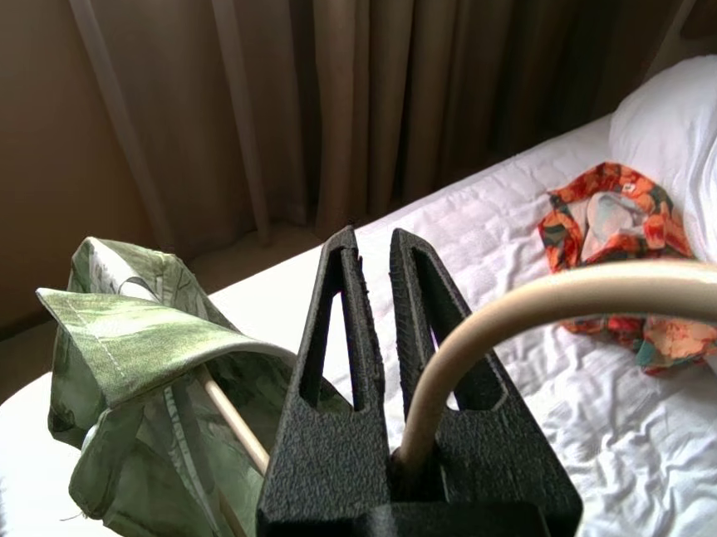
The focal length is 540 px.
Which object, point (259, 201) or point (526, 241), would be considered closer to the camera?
point (526, 241)

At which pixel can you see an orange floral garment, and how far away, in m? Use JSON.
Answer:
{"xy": [620, 240], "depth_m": 0.891}

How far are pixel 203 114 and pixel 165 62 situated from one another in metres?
0.211

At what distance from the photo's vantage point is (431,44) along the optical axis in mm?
1686

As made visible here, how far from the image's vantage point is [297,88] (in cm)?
181.1

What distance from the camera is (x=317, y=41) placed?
1.643 m

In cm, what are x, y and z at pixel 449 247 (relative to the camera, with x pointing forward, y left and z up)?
(105.5, -17.6, 4.1)

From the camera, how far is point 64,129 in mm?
1463

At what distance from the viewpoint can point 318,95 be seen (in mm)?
1848

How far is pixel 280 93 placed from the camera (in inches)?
71.29

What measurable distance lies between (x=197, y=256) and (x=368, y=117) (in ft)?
2.801

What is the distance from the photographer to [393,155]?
1883 millimetres

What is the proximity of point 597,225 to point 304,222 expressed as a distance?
1310 mm

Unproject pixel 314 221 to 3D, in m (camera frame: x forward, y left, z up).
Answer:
(2.136, 0.183, 0.190)

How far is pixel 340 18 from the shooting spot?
151.4 centimetres

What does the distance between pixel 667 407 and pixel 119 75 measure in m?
1.548

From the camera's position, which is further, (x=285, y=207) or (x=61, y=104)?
(x=285, y=207)

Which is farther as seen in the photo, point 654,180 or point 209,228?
point 209,228
